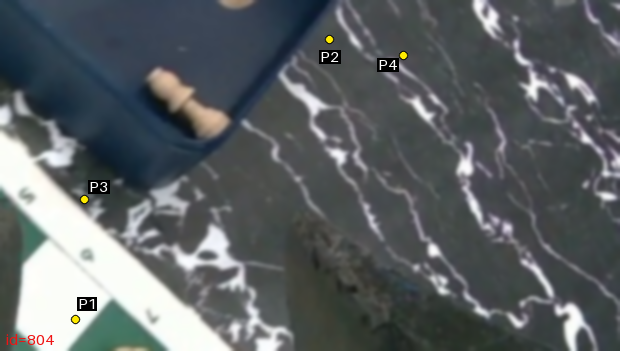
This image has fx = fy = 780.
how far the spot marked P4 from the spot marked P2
4.8 centimetres
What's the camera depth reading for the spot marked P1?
31.5 centimetres
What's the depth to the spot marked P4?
45.5 centimetres
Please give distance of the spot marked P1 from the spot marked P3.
5.3 centimetres
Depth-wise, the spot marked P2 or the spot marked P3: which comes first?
the spot marked P3
